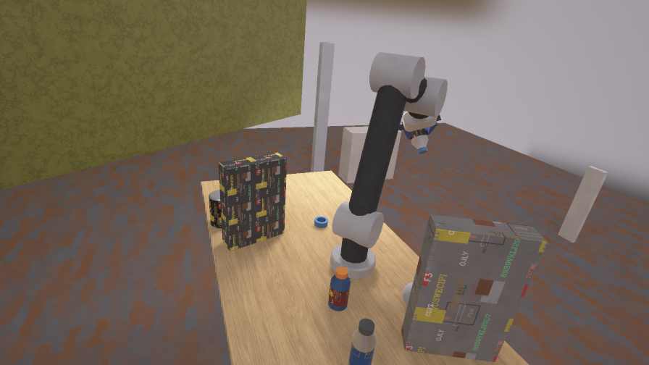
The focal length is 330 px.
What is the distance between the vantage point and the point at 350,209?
895 mm

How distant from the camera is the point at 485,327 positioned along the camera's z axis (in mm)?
682

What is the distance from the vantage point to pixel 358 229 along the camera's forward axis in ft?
2.849

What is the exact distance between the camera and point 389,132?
84.0 cm

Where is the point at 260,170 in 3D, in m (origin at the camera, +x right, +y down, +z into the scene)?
(-0.182, -0.034, 0.946)

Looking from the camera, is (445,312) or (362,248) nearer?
(445,312)

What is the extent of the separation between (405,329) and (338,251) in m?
0.300

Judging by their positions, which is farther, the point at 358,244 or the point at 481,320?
the point at 358,244

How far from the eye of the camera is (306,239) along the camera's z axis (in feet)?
3.541

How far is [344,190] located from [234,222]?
1.930 ft

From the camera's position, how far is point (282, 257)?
3.232ft

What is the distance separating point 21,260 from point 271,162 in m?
2.172

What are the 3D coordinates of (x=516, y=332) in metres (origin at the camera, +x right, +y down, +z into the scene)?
(1.101, 0.856, 1.907)

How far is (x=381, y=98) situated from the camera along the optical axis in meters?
0.835

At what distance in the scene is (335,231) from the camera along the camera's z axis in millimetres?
914

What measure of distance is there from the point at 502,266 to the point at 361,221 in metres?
0.349

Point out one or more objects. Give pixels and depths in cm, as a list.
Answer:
- box (252, 199): 96.7 cm
- bottle (363, 344): 63.0 cm

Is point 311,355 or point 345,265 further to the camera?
point 345,265
